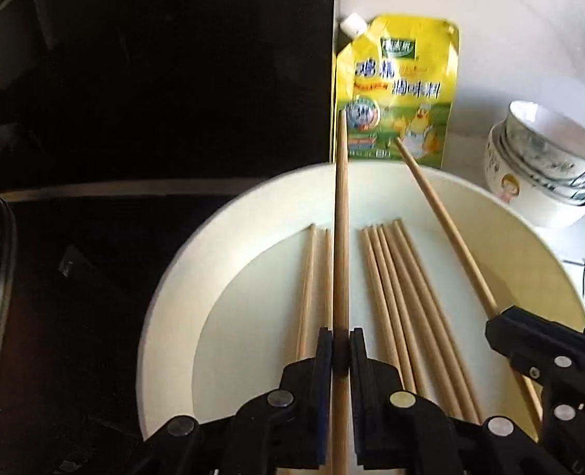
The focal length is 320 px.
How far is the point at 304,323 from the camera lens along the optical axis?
0.208m

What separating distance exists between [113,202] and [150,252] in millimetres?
108

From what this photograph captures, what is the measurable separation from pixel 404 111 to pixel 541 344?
0.249m

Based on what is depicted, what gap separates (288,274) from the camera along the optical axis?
0.766 feet

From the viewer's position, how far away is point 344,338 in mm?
118

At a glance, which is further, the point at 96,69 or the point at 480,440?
the point at 96,69

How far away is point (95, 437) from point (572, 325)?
0.320 metres

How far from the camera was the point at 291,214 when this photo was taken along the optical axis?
239 millimetres

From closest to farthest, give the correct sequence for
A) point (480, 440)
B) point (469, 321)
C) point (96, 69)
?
1. point (480, 440)
2. point (469, 321)
3. point (96, 69)

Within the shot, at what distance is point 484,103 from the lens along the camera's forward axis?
272 mm

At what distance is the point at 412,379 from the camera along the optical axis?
176 mm

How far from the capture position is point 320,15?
181mm

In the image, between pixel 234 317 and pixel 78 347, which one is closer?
pixel 78 347

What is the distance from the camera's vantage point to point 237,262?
232 millimetres

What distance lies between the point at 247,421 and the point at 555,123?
0.356 metres

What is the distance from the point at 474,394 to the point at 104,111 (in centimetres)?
39.7

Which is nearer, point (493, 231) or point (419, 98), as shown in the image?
point (493, 231)

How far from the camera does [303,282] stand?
229 millimetres

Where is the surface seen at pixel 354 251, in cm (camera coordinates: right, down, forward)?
(4.7, 1.1, 23.9)

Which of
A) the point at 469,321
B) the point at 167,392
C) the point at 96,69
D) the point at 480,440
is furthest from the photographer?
the point at 96,69

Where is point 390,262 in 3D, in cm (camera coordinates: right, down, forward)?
(7.3, 1.9, 22.9)

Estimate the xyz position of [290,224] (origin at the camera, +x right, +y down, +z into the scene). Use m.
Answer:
(-0.002, -0.010, 0.244)

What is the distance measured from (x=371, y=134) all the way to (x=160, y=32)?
0.217 m
